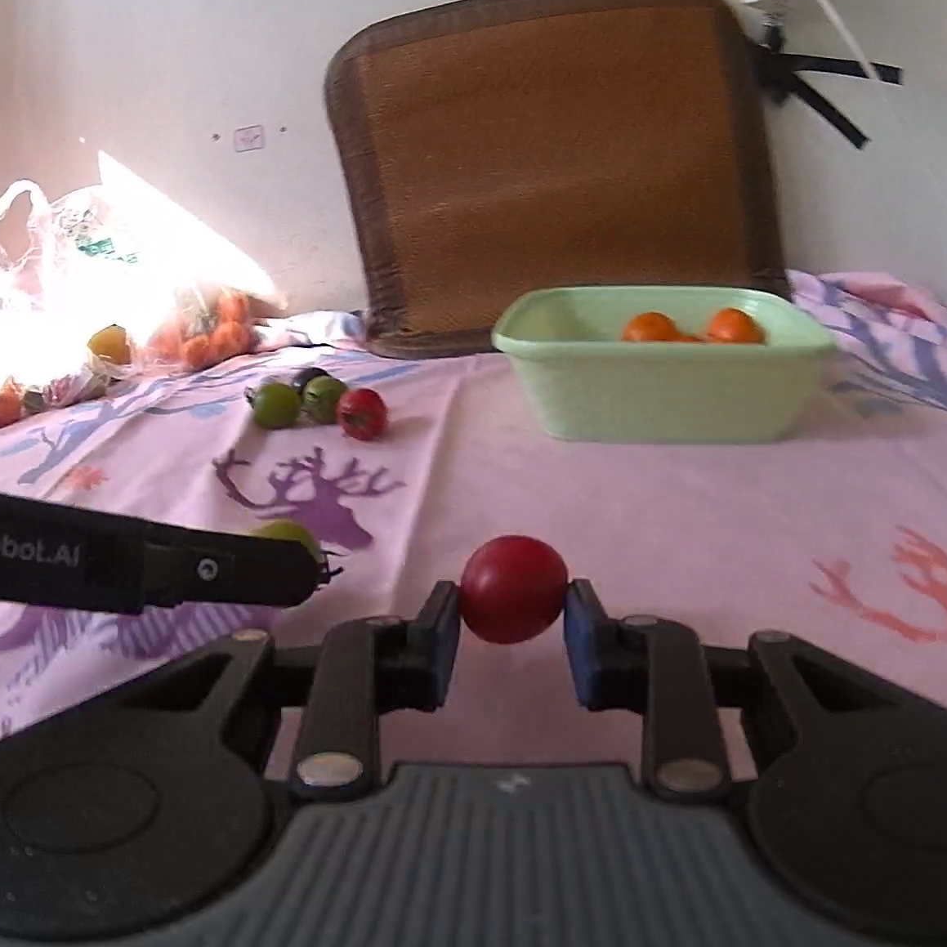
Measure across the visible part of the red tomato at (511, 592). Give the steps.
Real size ≈ 2.6 cm
Opposite edges: (500, 643), (524, 536)
Size in pixels = sqrt((524 - 500)^2 + (643 - 536)^2) = 110 px
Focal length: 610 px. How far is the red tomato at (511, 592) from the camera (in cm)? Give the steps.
Distance = focal length * real size / size in pixels = 610 * 2.6 / 110 = 14.4 cm
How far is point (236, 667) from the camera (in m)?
0.08
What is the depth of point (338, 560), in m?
0.22
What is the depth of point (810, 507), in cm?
23.3
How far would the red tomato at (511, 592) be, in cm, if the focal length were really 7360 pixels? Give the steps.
Distance = focal length * real size / size in pixels = 7360 * 2.6 / 110 = 174.0 cm
